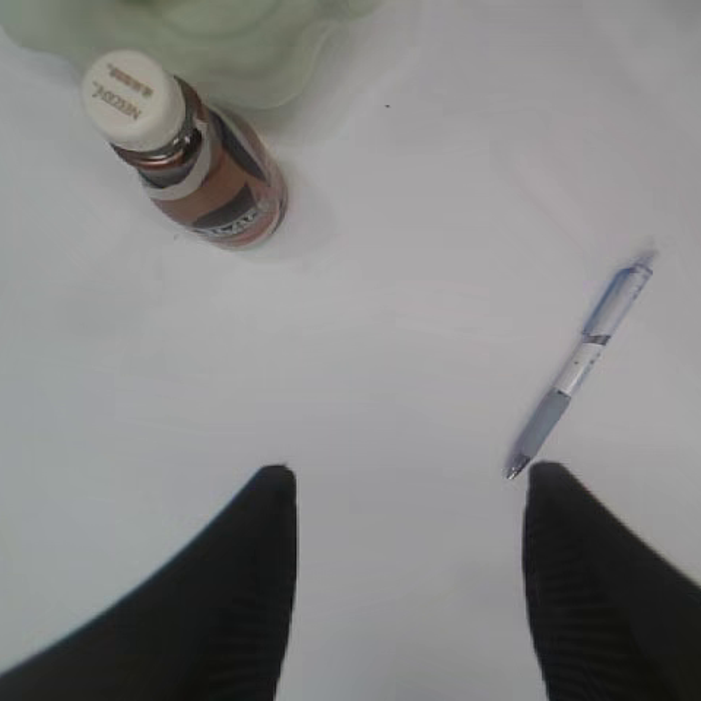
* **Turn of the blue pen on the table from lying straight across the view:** 57°
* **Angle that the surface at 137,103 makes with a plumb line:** 82°
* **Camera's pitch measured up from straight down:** 5°
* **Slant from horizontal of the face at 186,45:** 5°
